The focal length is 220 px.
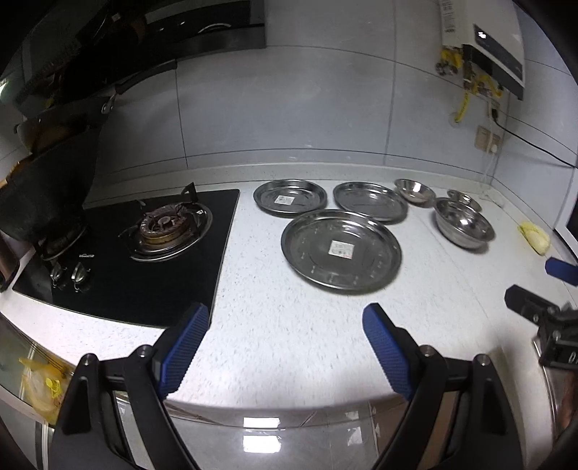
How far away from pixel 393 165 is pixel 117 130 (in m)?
0.848

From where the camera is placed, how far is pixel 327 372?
21.3cm

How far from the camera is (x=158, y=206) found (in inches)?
19.43

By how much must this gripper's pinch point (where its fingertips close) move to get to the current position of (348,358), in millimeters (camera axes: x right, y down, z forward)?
(72, 99, 94)

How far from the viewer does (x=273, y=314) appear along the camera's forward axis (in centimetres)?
27.7

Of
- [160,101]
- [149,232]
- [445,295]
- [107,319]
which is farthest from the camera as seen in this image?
[160,101]

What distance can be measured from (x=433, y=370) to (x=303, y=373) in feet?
0.615

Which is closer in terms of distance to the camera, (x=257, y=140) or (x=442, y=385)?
(x=442, y=385)

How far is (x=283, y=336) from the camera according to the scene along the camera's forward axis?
25.2 centimetres

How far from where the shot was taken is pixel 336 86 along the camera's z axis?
0.453 m

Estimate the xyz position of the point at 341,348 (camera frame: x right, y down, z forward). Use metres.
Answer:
(0.065, 0.124, 0.236)

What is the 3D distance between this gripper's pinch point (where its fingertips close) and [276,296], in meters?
0.175

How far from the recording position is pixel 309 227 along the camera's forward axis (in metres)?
0.417

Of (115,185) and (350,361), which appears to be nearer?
(350,361)

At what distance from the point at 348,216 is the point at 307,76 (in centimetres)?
36.4

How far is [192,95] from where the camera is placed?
0.443 metres

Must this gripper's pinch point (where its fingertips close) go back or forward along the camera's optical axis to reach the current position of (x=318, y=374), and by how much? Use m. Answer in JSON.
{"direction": "forward", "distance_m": 0.081}

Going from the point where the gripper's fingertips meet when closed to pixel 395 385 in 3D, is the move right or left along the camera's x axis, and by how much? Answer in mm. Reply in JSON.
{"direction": "right", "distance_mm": 43}

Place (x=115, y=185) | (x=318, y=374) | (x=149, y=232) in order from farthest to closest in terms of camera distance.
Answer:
(x=115, y=185), (x=149, y=232), (x=318, y=374)

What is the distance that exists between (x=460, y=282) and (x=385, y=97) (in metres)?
0.493

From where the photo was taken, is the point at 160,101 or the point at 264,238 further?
the point at 160,101

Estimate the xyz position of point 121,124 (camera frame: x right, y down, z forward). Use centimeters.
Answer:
(-48.6, -34.8, 44.9)

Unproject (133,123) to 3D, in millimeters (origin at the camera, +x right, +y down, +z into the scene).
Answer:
(-437, -340, 459)

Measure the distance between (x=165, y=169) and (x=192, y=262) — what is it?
1.269ft

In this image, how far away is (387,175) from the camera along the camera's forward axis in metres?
0.600

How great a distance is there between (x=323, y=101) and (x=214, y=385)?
24.12 inches

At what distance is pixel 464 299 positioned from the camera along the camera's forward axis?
0.889ft
